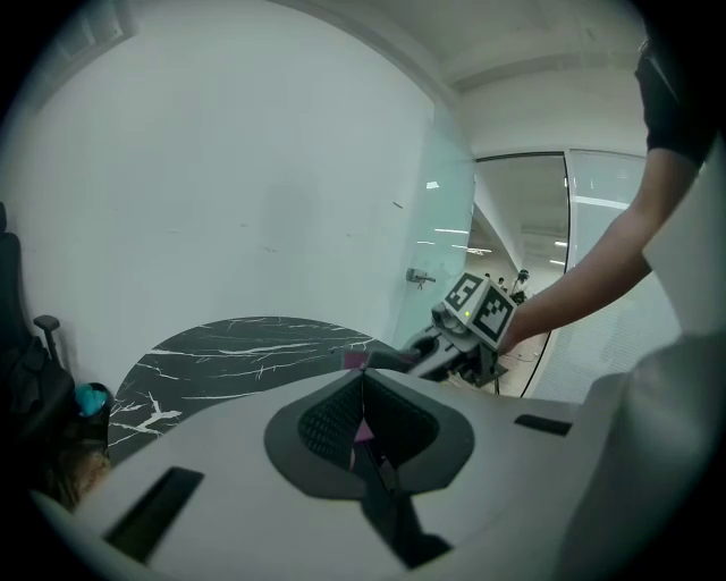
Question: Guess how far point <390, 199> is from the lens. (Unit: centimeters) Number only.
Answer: 92.2

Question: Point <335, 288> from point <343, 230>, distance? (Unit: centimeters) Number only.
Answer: 29.2

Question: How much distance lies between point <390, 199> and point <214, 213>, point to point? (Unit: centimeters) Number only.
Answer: 87.0

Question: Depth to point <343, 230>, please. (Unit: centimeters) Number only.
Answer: 81.5

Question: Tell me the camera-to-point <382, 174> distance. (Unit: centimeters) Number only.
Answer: 85.7

